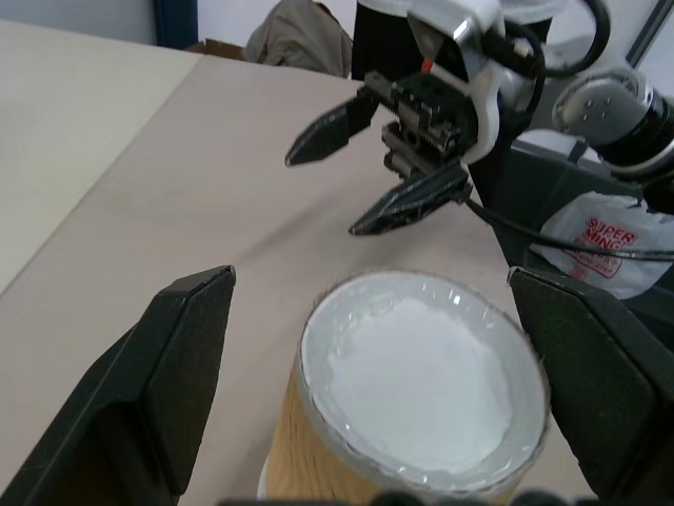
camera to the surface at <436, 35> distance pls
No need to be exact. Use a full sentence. Looking through the camera, the surface at <436, 35> is about 208 mm away.
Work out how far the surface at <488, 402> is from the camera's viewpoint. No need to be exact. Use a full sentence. The surface at <488, 402> appears at a camera distance of 72 mm.
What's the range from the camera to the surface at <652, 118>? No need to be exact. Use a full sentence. The surface at <652, 118> lies at roughly 288 mm from the camera.
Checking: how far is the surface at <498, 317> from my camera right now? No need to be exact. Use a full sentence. From the look of it, the surface at <498, 317> is 82 mm from the camera.
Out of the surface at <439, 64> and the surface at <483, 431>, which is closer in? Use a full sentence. The surface at <439, 64> and the surface at <483, 431> differ in depth, and the closer of them is the surface at <483, 431>.
